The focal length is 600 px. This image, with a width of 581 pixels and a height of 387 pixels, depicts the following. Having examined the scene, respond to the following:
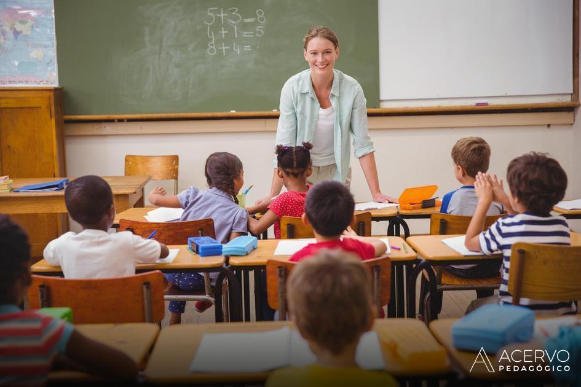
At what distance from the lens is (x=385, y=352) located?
4.89ft

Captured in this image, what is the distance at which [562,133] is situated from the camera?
215 inches

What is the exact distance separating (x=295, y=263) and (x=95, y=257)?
75 cm

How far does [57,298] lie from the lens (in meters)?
1.95

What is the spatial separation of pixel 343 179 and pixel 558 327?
2.35m

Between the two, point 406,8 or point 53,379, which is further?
point 406,8

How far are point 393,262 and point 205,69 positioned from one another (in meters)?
3.53

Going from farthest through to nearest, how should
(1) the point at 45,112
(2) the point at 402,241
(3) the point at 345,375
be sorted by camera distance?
(1) the point at 45,112
(2) the point at 402,241
(3) the point at 345,375

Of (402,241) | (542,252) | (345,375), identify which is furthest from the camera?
(402,241)

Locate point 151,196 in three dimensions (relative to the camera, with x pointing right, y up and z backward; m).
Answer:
(-0.75, -0.01, -3.26)

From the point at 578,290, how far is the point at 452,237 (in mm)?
653

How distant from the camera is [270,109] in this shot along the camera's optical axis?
546 cm

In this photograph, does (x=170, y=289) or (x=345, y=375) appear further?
(x=170, y=289)

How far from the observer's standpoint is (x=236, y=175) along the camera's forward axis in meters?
3.19

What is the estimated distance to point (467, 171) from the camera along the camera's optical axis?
3.21 metres

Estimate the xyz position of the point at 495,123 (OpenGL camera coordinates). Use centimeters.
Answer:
(185, 63, -543)

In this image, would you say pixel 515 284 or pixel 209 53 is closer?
pixel 515 284

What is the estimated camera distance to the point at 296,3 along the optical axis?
5.30 m

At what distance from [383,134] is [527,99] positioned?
1317 millimetres

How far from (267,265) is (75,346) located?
0.85 meters

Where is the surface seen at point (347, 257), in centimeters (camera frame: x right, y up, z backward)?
(13, -14, -134)

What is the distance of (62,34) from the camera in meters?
5.37

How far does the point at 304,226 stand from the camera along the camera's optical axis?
2969 millimetres
